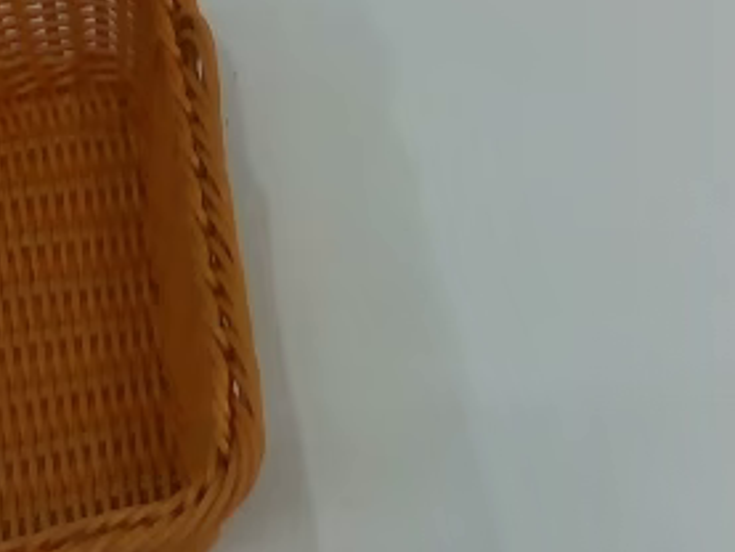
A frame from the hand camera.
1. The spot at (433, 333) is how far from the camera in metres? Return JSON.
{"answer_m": 0.581}
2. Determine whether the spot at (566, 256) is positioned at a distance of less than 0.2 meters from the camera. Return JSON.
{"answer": false}
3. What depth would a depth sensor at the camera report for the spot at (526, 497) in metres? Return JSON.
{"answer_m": 0.540}
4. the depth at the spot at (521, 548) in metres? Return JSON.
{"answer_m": 0.529}
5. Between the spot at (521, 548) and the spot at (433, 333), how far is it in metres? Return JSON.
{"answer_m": 0.090}
